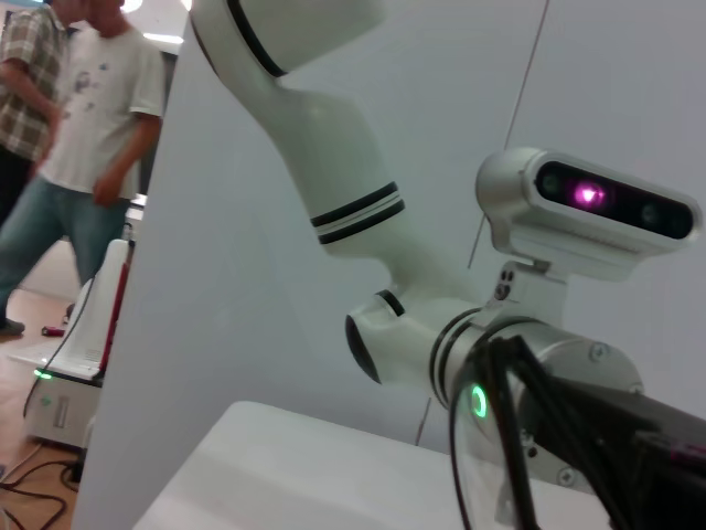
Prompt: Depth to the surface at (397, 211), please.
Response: 412 millimeters

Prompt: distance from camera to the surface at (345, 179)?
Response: 397 millimeters

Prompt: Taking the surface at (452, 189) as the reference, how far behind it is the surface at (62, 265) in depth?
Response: 2380 millimeters

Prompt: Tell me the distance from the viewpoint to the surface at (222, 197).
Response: 720 millimeters

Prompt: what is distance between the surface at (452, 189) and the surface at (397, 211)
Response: 290 millimeters

